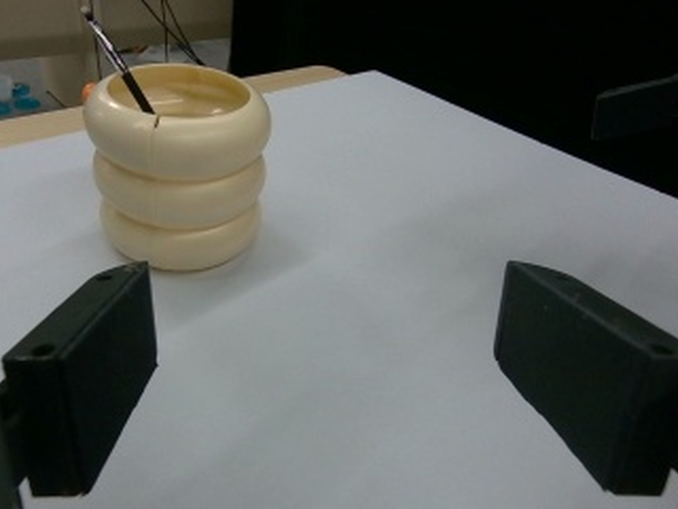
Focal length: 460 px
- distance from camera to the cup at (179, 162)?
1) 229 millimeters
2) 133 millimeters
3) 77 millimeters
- 1) 229 millimeters
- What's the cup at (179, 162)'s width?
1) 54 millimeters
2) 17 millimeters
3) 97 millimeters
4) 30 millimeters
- 3) 97 millimeters
